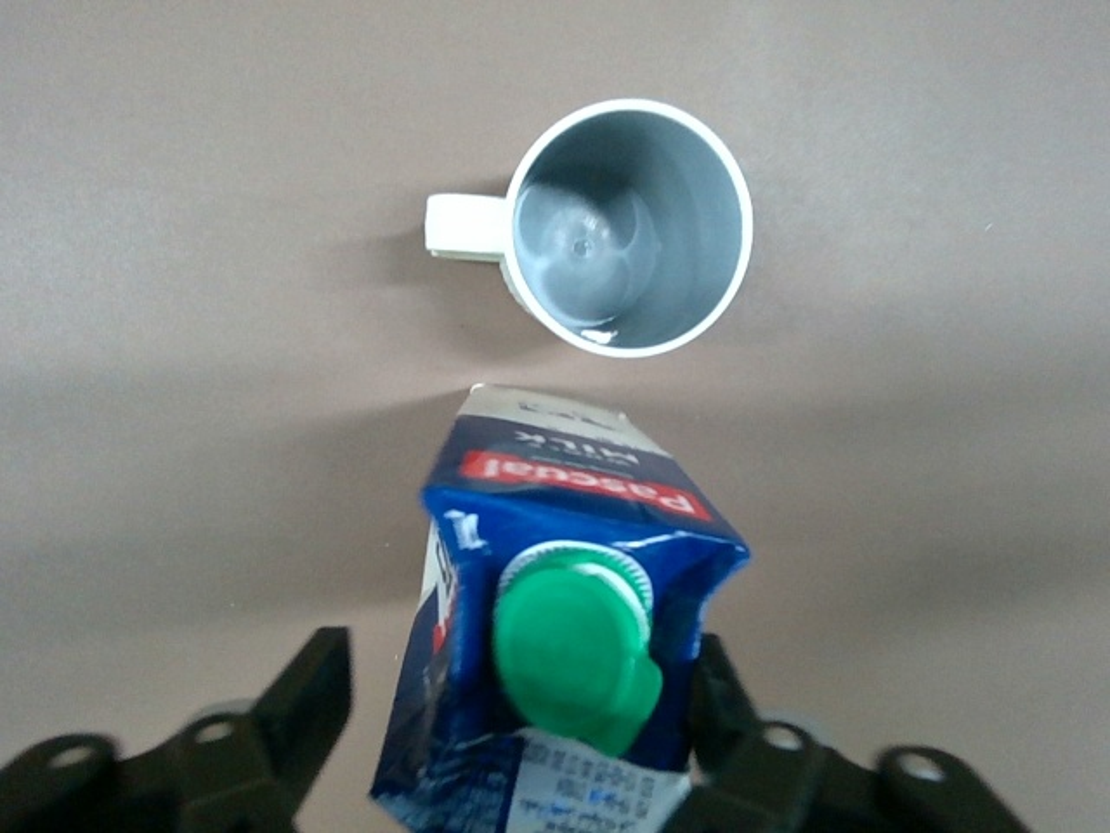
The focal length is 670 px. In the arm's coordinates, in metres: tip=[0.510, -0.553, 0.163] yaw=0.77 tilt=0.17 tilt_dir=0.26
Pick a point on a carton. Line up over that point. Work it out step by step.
Carton: pixel (573, 504)
Where the gripper would land: (518, 678)
Offset right in the image ≈ 0.012 m
Offset up in the image ≈ 0.047 m
Image right, in the arm's axes = (cos(yaw), sin(yaw)) = (cos(0.77), sin(0.77)) = (0.718, 0.696)
Image up, in the arm's axes = (-sin(yaw), cos(yaw)) = (-0.696, 0.718)
Move = offset right * image right + offset up * image up = 0.012 * (0.718, 0.696) + 0.047 * (-0.696, 0.718) = (-0.024, 0.042) m
Goal = tip + move = (0.510, -0.553) + (-0.024, 0.042) = (0.486, -0.511) m
Distance to move = sqrt((-0.024)^2 + 0.042^2) = 0.048 m
Lined up before moving (within 0.02 m)? 0.048 >= 0.02, so no
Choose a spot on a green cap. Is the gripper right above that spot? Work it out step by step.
Green cap: pixel (573, 653)
Where the gripper would land: (518, 678)
Offset right in the image ≈ 0.008 m
Offset up in the image ≈ 0.023 m
Image right, in the arm's axes = (cos(yaw), sin(yaw)) = (cos(0.77), sin(0.77)) = (0.718, 0.696)
Image up, in the arm's axes = (-sin(yaw), cos(yaw)) = (-0.696, 0.718)
Move = offset right * image right + offset up * image up = 0.008 * (0.718, 0.696) + 0.023 * (-0.696, 0.718) = (-0.010, 0.022) m
Goal = tip + move = (0.510, -0.553) + (-0.010, 0.022) = (0.500, -0.531) m
Distance to move = sqrt((-0.010)^2 + 0.022^2) = 0.024 m
Lined up (within 0.02 m)? 0.024 >= 0.02, so no
